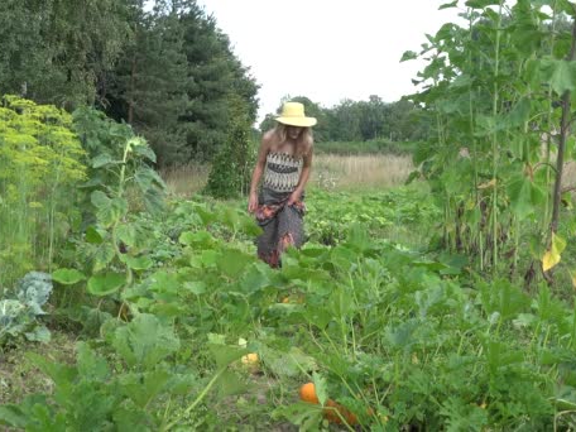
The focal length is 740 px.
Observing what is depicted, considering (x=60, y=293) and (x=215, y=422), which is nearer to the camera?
(x=215, y=422)

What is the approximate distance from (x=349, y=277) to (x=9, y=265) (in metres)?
1.65

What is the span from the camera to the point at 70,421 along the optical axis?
1.84 metres

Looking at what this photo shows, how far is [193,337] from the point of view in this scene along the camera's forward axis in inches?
125

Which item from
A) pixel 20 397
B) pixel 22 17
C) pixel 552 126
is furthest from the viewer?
pixel 22 17

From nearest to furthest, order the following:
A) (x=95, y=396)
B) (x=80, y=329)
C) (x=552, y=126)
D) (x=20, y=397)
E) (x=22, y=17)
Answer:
1. (x=95, y=396)
2. (x=20, y=397)
3. (x=80, y=329)
4. (x=552, y=126)
5. (x=22, y=17)

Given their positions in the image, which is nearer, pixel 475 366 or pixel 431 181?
pixel 475 366

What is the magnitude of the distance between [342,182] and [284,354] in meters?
15.5

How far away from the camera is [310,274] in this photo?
304cm

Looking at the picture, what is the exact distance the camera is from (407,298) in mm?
2669

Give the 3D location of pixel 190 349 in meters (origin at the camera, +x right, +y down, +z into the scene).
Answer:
(-0.35, 0.48, 2.66)

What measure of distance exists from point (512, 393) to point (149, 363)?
3.36 feet

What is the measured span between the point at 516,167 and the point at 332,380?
2498mm

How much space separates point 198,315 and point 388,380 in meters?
1.30

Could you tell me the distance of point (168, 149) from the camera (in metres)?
22.6

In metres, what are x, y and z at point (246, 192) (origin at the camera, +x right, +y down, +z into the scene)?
(-0.83, -0.47, 14.97)

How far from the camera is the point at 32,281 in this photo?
3.29 meters

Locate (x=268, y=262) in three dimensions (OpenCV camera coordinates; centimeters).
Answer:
(-14, 33, 535)

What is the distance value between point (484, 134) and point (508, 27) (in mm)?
603

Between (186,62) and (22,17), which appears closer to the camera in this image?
(22,17)

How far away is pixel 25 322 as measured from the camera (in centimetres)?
306

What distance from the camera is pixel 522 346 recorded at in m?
3.00

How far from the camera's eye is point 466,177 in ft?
14.9
